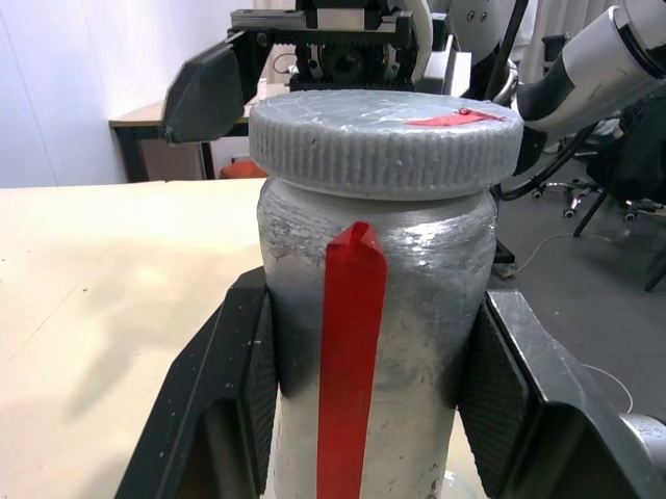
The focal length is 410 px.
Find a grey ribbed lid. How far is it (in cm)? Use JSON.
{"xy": [343, 142], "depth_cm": 5.8}
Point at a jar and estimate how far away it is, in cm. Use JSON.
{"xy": [378, 158], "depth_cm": 5.8}
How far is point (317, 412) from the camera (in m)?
0.077
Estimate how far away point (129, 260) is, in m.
0.484
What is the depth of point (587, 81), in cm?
29.0
